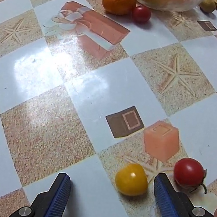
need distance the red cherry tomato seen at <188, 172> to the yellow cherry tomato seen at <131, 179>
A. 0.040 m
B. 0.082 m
A. 0.040 m
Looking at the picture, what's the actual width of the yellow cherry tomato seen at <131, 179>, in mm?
22 mm
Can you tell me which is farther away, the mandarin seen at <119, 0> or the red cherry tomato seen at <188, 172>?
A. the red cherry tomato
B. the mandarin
B. the mandarin
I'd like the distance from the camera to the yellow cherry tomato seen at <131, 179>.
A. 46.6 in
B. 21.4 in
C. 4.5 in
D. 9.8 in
C. 4.5 in
